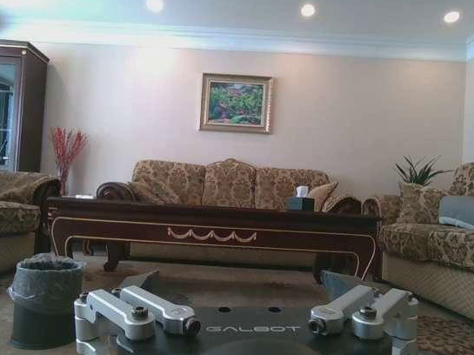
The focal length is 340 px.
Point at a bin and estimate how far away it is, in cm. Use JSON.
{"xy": [47, 302], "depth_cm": 108.1}
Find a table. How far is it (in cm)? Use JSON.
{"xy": [212, 232], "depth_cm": 165.7}
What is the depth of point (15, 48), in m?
3.289
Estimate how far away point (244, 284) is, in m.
2.151
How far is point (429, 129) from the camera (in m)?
3.622
